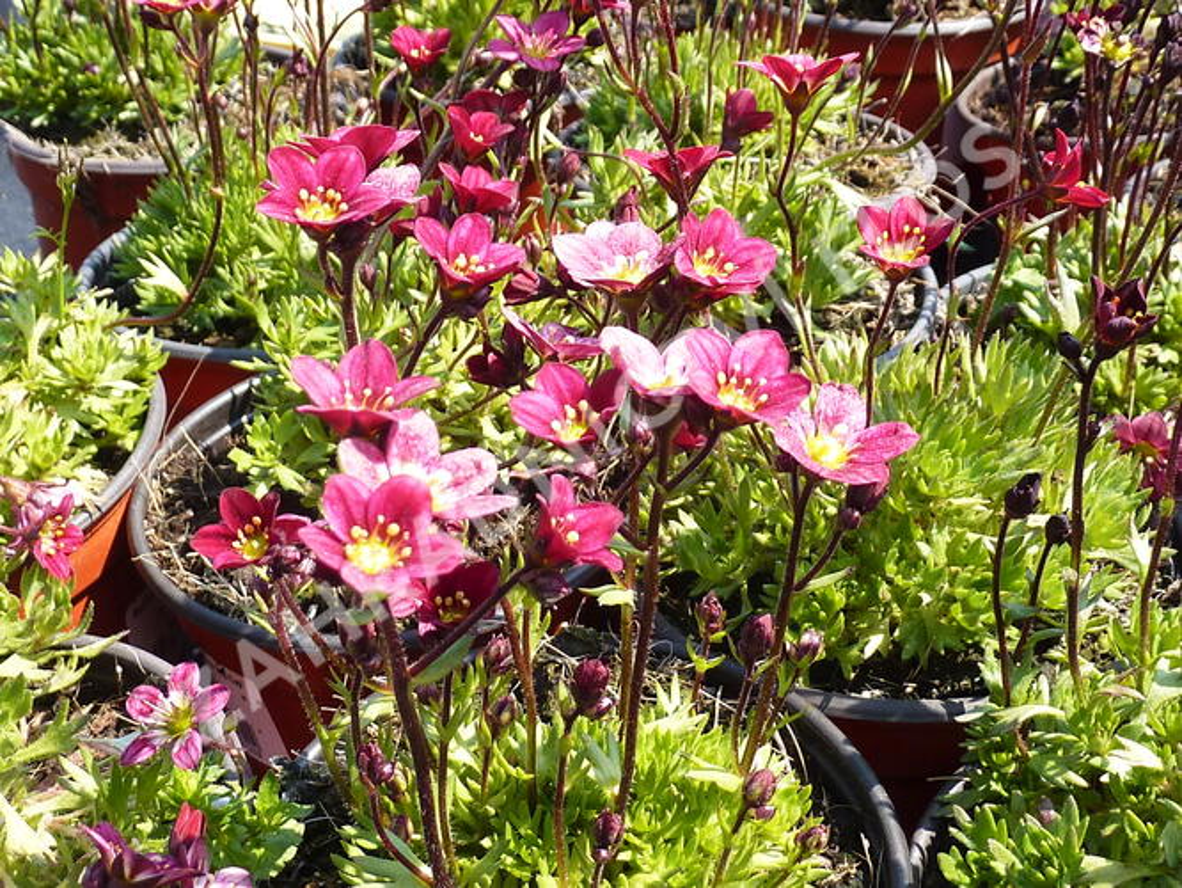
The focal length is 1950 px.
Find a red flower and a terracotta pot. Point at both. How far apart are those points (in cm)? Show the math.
Red flower: at (382, 539), depth ≈ 22.9 cm
Terracotta pot: at (110, 537), depth ≈ 38.8 cm
Difference across the image ≈ 7.2 cm
Depth difference = 38.8 - 22.9 = 15.9 cm
Total distance = √(difference across the image² + depth difference²) = √(7.2² + 15.9²) = 17.5 cm
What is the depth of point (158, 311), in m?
0.43
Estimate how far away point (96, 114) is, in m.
0.51
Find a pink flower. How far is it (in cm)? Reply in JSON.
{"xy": [428, 467], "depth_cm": 23.9}
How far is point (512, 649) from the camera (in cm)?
27.3
